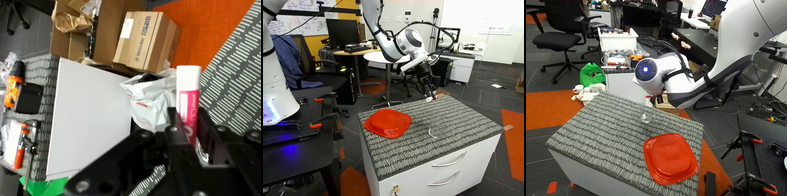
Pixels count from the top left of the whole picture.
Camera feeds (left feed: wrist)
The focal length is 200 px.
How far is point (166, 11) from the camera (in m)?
1.152
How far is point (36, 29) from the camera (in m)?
2.003
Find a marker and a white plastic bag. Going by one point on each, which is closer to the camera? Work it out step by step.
Marker: at (187, 100), depth ≈ 14.9 cm
White plastic bag: at (150, 100), depth ≈ 90.7 cm
Depths: 14.9 < 90.7
Closer to the camera: marker
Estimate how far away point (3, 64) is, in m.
0.935
